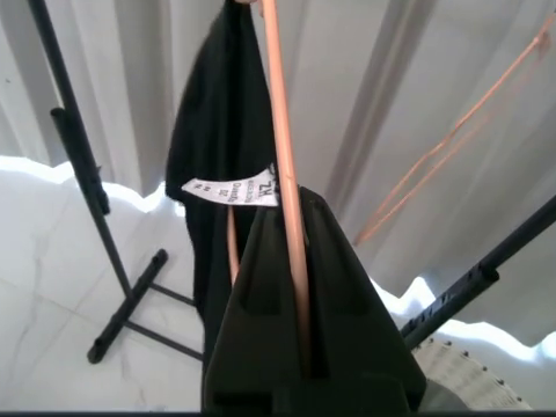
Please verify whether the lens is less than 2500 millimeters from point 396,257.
yes
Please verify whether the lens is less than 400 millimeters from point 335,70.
no
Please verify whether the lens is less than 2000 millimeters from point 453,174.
yes
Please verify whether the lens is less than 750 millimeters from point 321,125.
no
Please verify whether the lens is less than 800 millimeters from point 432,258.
no
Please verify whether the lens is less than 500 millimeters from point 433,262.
no
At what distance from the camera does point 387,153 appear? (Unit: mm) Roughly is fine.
roughly 944 millimeters
